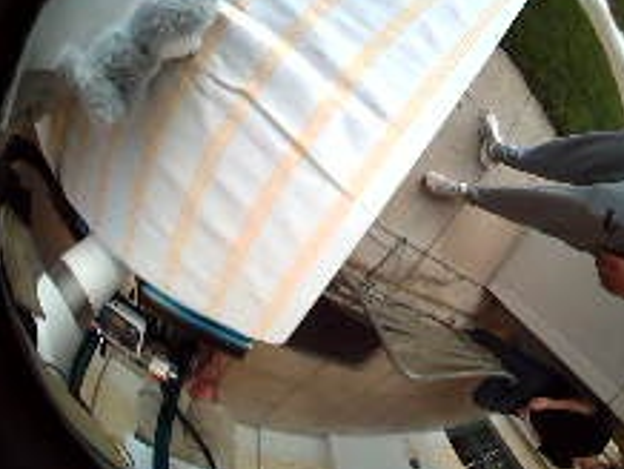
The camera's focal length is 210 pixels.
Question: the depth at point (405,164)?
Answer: 0.186 metres

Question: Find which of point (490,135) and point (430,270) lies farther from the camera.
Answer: point (430,270)

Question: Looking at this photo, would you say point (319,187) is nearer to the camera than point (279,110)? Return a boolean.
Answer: false

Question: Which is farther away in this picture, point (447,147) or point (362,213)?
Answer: point (447,147)

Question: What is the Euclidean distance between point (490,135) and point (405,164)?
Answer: 1.038 metres

